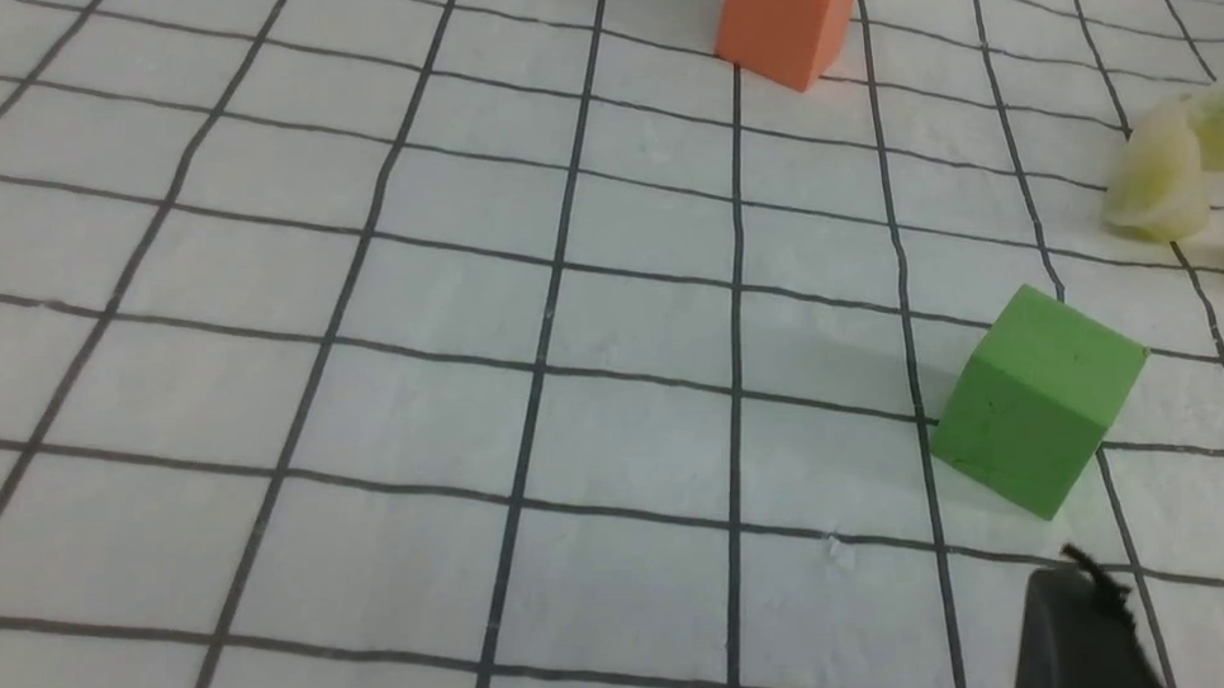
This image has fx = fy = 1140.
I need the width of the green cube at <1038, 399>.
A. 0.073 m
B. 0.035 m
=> B
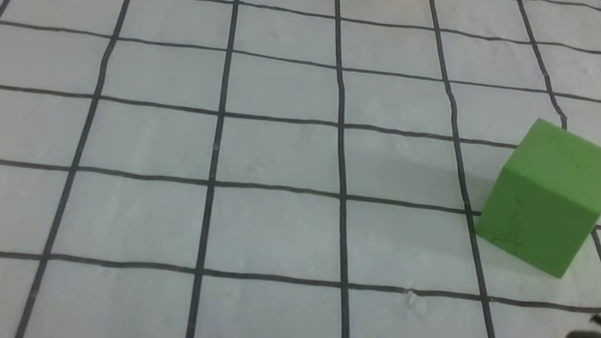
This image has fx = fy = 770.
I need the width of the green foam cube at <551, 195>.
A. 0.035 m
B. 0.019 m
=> A
